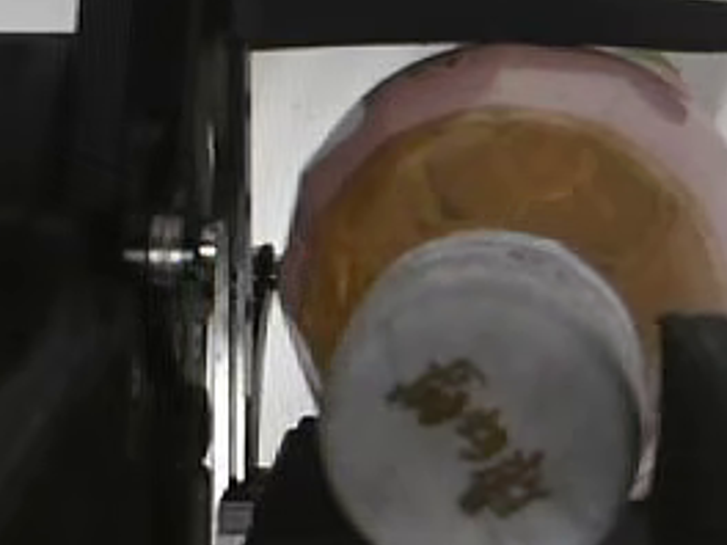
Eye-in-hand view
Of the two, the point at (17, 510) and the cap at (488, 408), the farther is the cap at (488, 408).
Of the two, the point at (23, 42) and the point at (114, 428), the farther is the point at (23, 42).
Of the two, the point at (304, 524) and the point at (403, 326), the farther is the point at (304, 524).
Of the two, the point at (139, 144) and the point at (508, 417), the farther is the point at (139, 144).
